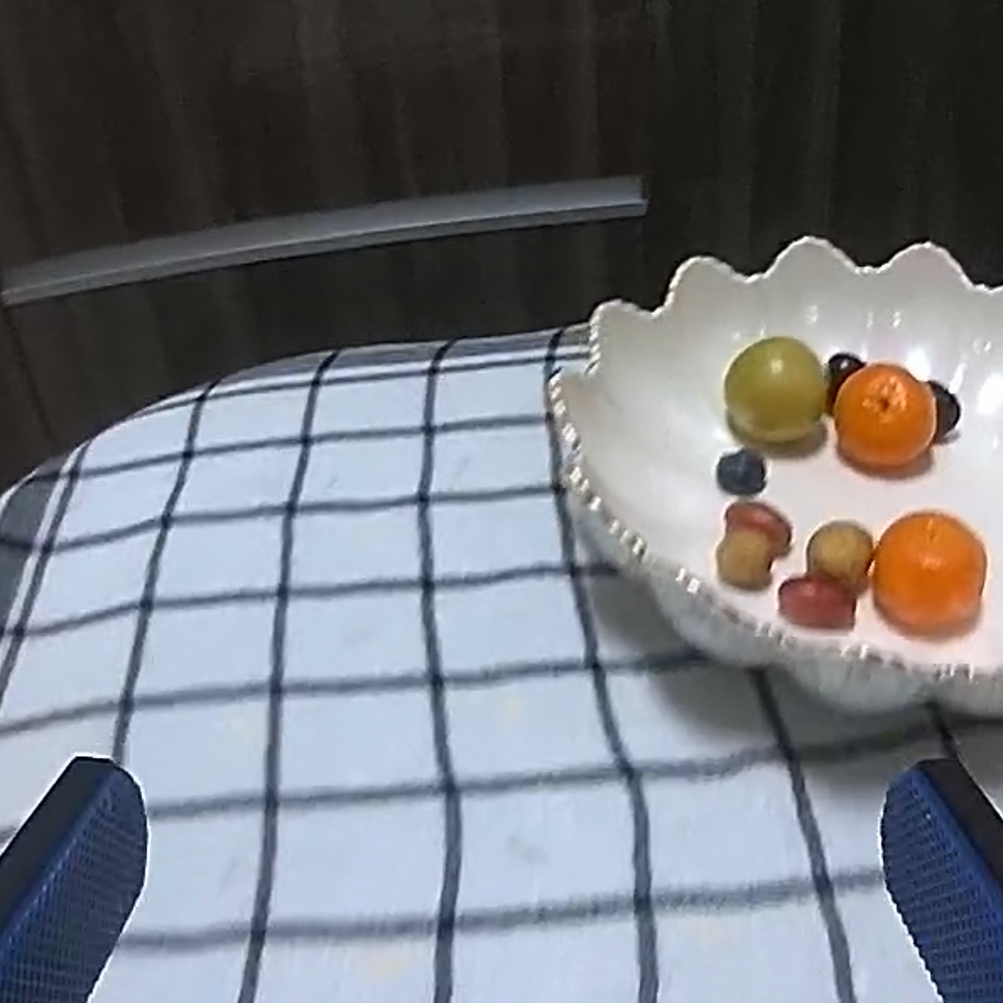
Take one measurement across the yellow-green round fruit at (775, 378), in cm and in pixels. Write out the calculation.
True size ≈ 4.9 cm
Edge pixels: (775, 336), (775, 444)
Size in the image = 444 − 336 = 108 px
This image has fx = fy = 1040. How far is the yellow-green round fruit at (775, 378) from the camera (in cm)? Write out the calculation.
Distance from the camera = focal length × true size / size in the image = 1040 × 4.9 / 108 = 47.2 cm
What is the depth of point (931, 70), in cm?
83.4
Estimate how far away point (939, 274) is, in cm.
48.4
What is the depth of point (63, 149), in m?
0.786
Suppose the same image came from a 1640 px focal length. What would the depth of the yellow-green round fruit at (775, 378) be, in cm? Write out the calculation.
Distance from the camera = focal length × true size / size in the image = 1640 × 4.9 / 108 = 74.4 cm
